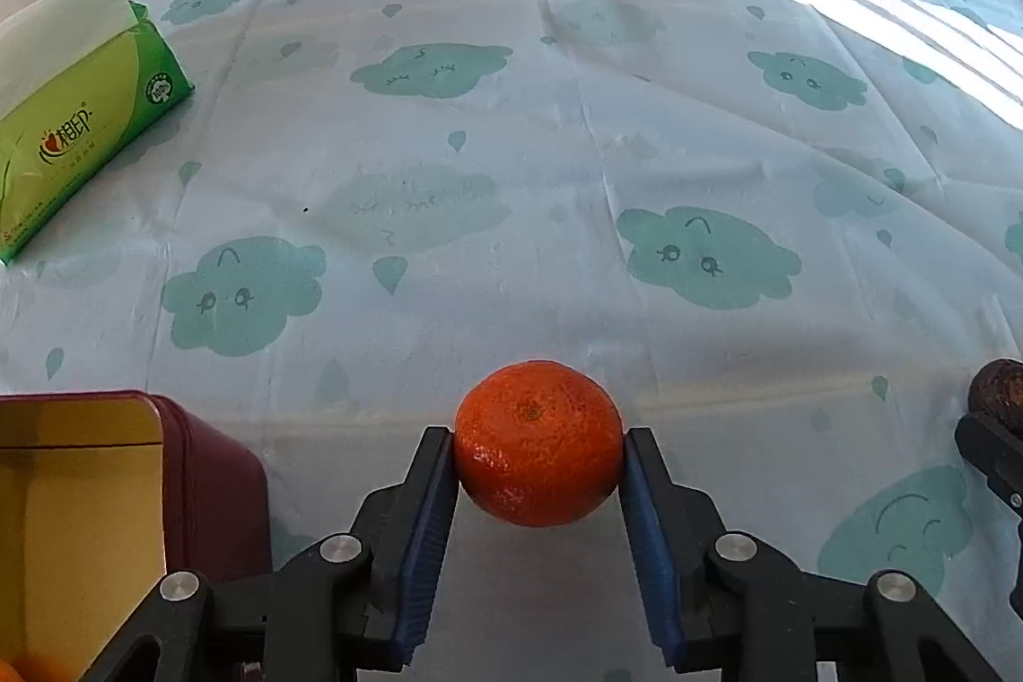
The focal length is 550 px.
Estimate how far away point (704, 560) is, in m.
0.073
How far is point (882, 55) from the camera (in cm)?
26.3
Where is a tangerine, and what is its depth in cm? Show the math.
Pixel: (535, 431)
Edges: (453, 443), (622, 443)
Size in the image = 622 - 453 = 169 px
Physical size: about 3.5 cm
Depth = focal length * physical size / size in the image = 550 * 3.5 / 169 = 11.4 cm
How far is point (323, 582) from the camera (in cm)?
6.6
